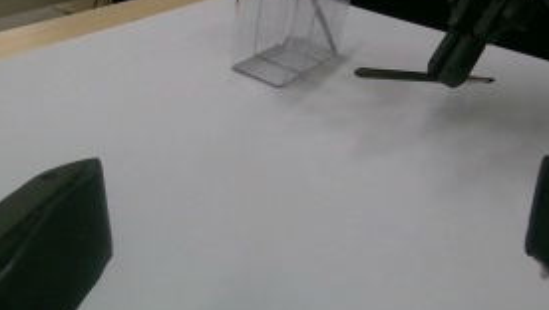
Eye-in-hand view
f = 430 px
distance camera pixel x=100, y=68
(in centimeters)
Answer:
38.0
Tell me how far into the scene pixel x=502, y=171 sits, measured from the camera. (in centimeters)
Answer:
33.0
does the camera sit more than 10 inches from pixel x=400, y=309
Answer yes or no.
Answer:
no
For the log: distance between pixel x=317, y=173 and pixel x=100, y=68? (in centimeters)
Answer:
22.0
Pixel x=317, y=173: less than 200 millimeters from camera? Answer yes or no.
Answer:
no
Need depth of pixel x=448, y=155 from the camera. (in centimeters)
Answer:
33.9
